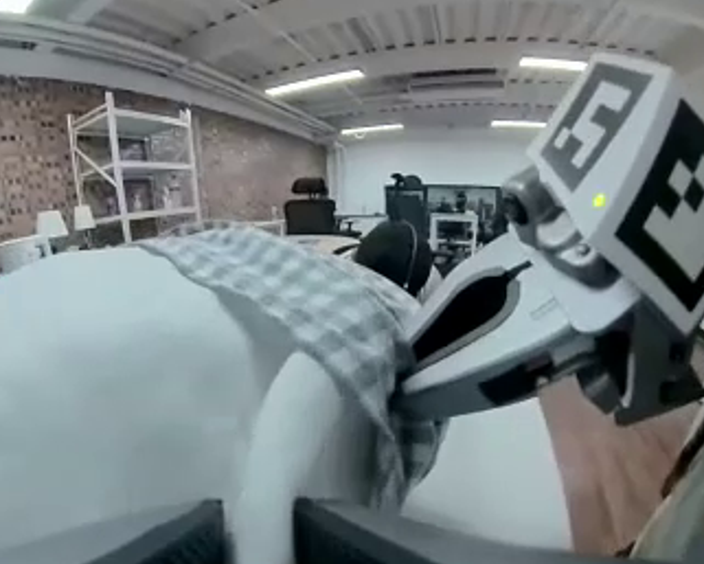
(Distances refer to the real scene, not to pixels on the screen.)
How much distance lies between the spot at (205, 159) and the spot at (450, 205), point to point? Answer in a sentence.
In the real scene, the spot at (205, 159) and the spot at (450, 205) are separated by 445.2 centimeters, point to point.
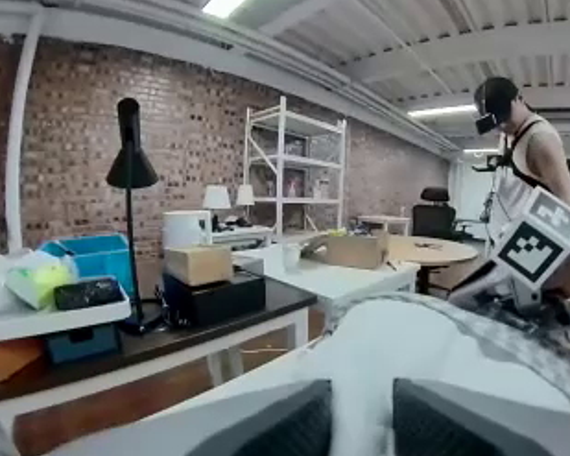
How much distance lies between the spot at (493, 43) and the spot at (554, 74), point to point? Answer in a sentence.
In the real scene, the spot at (493, 43) and the spot at (554, 74) are separated by 142.7 centimeters, point to point.
